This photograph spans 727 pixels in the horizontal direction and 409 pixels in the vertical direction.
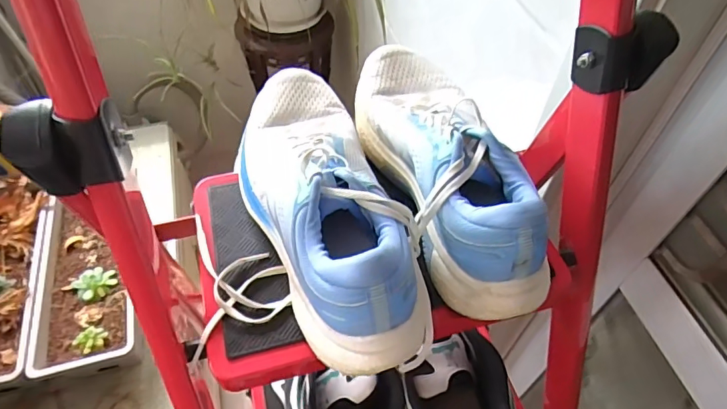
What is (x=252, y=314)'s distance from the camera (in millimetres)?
372

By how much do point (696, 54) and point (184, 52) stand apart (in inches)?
46.31

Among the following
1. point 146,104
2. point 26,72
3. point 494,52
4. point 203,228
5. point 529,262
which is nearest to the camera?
point 529,262

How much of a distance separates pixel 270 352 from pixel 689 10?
45.7 centimetres

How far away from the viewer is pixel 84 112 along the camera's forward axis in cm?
26.0

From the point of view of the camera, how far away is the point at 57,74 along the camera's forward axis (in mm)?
252

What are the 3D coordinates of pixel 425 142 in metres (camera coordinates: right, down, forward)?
(0.049, -0.049, 0.378)

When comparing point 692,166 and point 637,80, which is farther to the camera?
point 692,166

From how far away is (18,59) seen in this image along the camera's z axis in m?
1.247

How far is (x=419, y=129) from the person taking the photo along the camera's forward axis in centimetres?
39.5

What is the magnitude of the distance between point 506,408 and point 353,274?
271 millimetres

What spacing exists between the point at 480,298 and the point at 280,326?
15.2 centimetres

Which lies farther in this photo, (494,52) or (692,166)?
(494,52)

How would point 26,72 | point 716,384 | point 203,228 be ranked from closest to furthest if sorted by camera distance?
point 203,228 → point 716,384 → point 26,72

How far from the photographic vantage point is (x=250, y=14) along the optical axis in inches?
46.99

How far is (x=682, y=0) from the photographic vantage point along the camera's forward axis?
421 millimetres

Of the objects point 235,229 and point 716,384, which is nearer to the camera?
point 235,229

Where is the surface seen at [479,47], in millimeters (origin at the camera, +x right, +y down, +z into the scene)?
(161, -218, 671)

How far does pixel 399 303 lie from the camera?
0.296 m

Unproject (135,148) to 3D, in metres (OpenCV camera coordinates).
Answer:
(-0.603, -0.147, 1.274)

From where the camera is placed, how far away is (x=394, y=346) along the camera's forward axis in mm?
307

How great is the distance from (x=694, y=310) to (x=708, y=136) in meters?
0.195

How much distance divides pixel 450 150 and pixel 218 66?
1184mm
